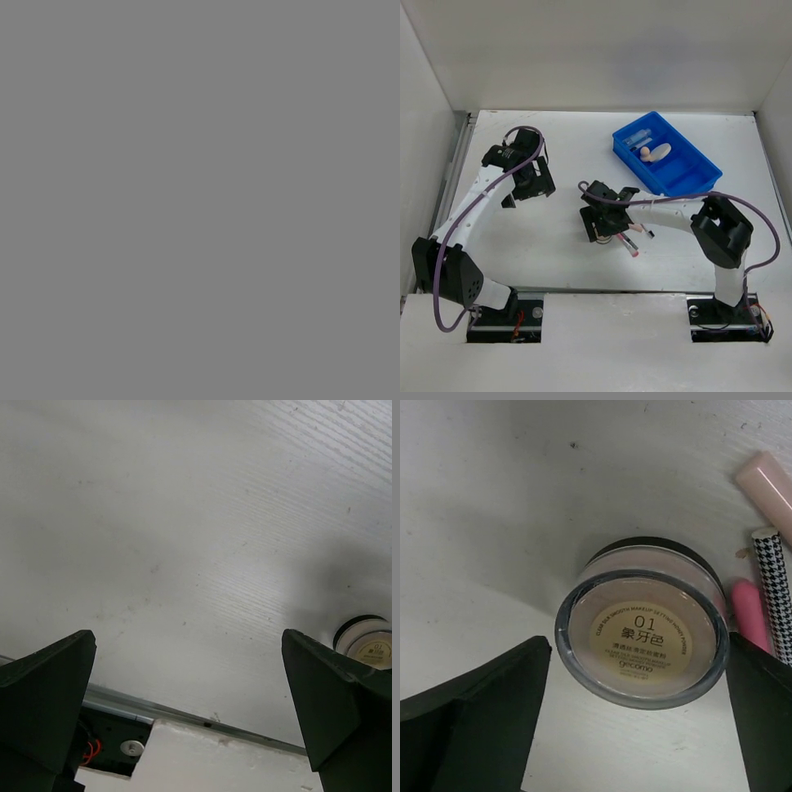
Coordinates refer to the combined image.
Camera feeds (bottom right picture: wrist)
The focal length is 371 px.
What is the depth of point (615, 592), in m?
0.122
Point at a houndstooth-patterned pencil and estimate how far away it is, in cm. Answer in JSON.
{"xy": [776, 600], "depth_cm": 13.8}
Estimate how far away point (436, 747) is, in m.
0.071
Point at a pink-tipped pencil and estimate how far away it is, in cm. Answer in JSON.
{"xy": [752, 616], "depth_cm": 14.0}
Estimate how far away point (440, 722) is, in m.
0.073
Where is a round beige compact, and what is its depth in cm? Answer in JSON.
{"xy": [642, 630], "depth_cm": 12.8}
